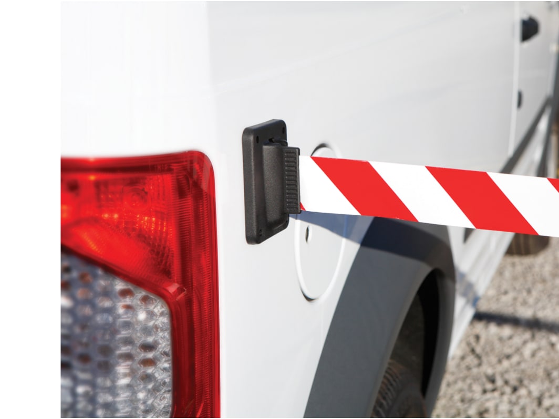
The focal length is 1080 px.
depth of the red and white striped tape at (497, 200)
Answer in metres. 1.052
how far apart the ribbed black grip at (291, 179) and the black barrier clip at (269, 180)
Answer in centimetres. 2.7
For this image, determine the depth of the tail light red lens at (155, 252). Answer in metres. 0.911
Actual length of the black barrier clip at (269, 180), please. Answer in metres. 0.106
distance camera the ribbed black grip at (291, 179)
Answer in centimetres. 99.1
